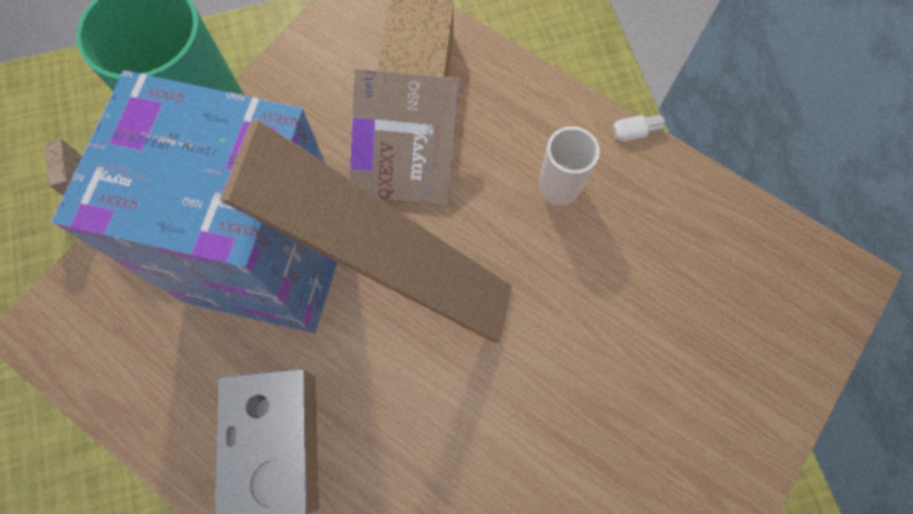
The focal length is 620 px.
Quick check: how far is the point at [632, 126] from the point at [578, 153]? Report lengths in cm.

6

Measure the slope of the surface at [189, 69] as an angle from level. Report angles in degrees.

90

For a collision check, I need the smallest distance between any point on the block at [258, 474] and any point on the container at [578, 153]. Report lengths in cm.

22

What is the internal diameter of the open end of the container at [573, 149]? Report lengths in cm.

3

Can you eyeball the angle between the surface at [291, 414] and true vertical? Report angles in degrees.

90

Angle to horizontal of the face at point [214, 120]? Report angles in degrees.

0

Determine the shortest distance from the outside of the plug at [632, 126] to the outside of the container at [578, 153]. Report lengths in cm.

5

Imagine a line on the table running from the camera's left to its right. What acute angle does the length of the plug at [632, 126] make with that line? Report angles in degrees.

12

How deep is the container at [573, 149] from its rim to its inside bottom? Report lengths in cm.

5

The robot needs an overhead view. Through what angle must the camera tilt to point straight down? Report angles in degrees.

19

